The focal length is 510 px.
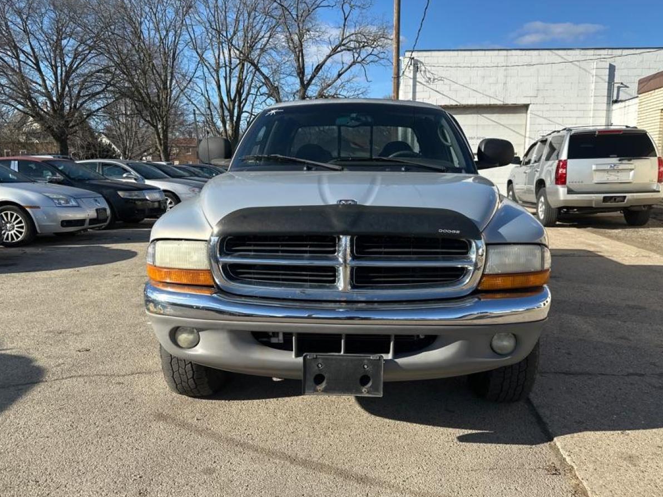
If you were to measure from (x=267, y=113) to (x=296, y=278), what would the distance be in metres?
2.20

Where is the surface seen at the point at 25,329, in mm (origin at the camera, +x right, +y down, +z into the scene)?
(-2524, 666, 4335)

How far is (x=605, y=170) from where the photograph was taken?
31.0 ft

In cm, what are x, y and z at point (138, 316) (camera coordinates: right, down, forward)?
(-173, 61, 468)

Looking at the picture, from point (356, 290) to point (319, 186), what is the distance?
66cm

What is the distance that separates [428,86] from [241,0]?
16.0 metres

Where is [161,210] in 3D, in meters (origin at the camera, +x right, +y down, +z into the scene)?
(-3.74, -0.83, 11.47)

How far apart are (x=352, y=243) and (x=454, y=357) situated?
69 centimetres

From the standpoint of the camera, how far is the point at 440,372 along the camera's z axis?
2.36m

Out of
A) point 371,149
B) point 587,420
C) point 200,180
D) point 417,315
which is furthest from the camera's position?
point 200,180

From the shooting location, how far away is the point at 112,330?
4.30 meters

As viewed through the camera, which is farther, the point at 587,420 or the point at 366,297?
the point at 587,420

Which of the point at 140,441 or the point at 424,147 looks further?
the point at 424,147

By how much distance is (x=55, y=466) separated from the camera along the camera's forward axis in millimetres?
2427

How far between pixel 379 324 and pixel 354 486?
2.42 ft

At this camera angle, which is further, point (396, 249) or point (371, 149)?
point (371, 149)

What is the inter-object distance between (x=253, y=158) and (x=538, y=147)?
32.6 feet

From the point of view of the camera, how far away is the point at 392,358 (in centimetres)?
230

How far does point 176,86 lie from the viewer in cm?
3281

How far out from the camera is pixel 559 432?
2.67 m

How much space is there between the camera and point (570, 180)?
31.6ft

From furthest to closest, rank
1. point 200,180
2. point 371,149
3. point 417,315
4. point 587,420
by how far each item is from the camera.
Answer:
point 200,180 > point 371,149 > point 587,420 > point 417,315

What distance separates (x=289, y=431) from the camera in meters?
2.74
